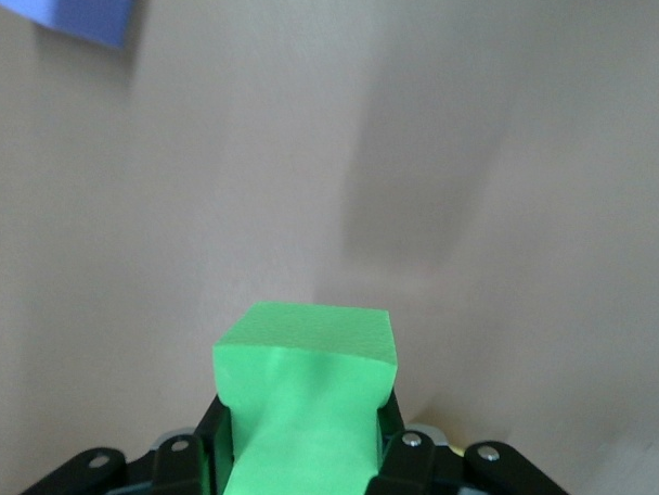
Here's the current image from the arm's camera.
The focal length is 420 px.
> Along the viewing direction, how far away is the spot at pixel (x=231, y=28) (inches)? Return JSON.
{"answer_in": 9.5}
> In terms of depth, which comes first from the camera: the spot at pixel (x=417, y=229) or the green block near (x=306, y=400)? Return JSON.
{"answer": "green block near (x=306, y=400)"}
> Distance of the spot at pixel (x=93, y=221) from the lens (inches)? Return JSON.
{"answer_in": 11.1}
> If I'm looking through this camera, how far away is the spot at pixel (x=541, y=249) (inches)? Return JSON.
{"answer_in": 10.3}
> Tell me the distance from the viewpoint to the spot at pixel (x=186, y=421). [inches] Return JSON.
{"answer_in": 12.6}
